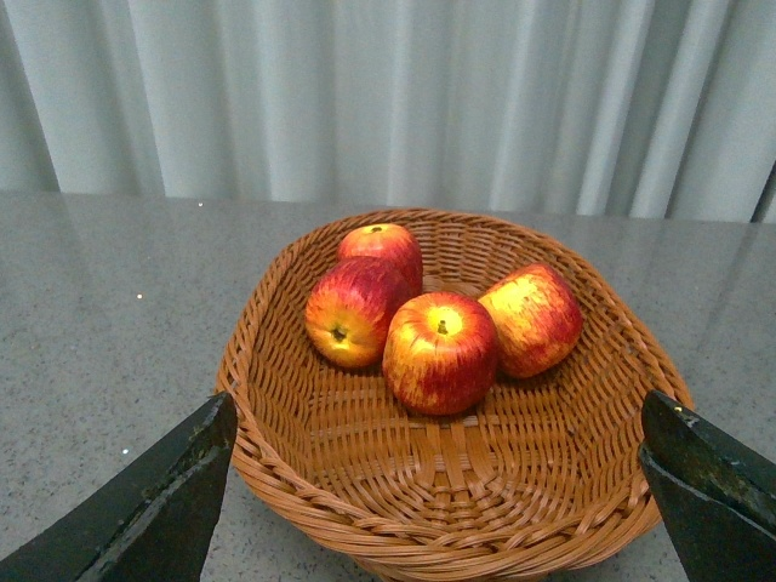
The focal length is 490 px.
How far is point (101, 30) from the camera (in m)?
0.595
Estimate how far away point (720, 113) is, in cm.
60.0
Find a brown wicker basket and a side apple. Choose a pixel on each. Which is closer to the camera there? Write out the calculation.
Brown wicker basket: pixel (524, 488), depth ≈ 24.9 cm
Side apple: pixel (354, 302), depth ≈ 29.8 cm
Depths: 24.9 < 29.8
Closer to the camera: brown wicker basket
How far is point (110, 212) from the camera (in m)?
0.620
